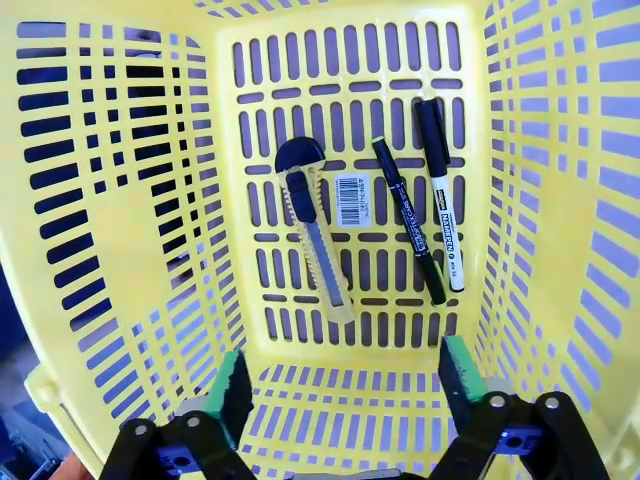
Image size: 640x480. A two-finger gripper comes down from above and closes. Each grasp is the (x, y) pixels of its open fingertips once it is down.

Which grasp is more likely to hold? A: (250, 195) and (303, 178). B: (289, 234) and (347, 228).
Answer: B

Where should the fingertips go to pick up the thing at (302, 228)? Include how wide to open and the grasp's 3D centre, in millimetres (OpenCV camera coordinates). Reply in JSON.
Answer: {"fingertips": [[292, 241], [348, 235]], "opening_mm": 42, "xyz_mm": [1, -3, 266]}

